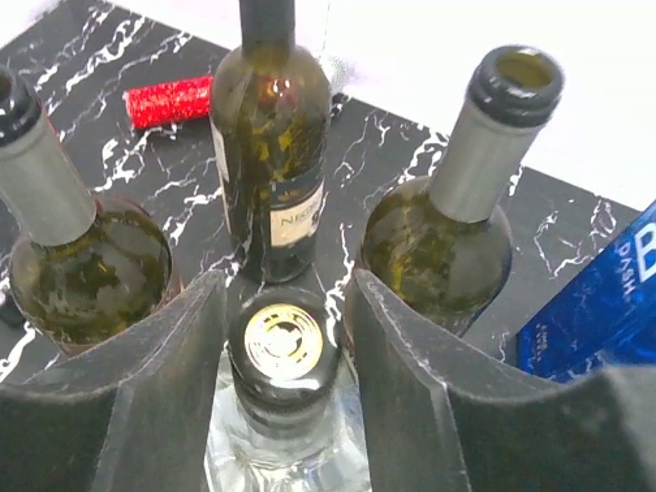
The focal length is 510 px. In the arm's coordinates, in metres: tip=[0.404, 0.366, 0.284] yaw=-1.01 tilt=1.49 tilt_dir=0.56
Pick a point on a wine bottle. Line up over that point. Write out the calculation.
Wine bottle: at (270, 93)
Spot straight below the gripper: (288, 459)
Gap right in the image ≈ -0.011 m
Gap up in the image ≈ 0.148 m
Image right, in the arm's axes = (cos(yaw), sin(yaw)) = (cos(-1.01), sin(-1.01)) = (0.532, -0.847)
Image up, in the arm's axes = (-sin(yaw), cos(yaw)) = (0.847, 0.532)
Move = gap right × image right + gap up × image up = -0.011 × (0.532, -0.847) + 0.148 × (0.847, 0.532) = (0.120, 0.088) m
New position = tip + move = (0.404, 0.366) + (0.120, 0.088) = (0.524, 0.454) m
Length of the move = √(0.120² + 0.088²) = 0.149 m
Lined up already (within 0.02 m)? 0.149 ≥ 0.02, so no
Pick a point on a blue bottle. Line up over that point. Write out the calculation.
Blue bottle: at (634, 309)
Spot straight below the gripper: (288, 459)
Gap right in the image ≈ 0.180 m
Gap up in the image ≈ 0.044 m
Image right, in the arm's axes = (cos(yaw), sin(yaw)) = (cos(-1.01), sin(-1.01)) = (0.532, -0.847)
Image up, in the arm's axes = (-sin(yaw), cos(yaw)) = (0.847, 0.532)
Move = gap right × image right + gap up × image up = 0.180 × (0.532, -0.847) + 0.044 × (0.847, 0.532) = (0.133, -0.129) m
New position = tip + move = (0.404, 0.366) + (0.133, -0.129) = (0.537, 0.237) m
Length of the move = √(0.133² + (-0.129)²) = 0.185 m
Lined up already (within 0.02 m)? 0.185 ≥ 0.02, so no
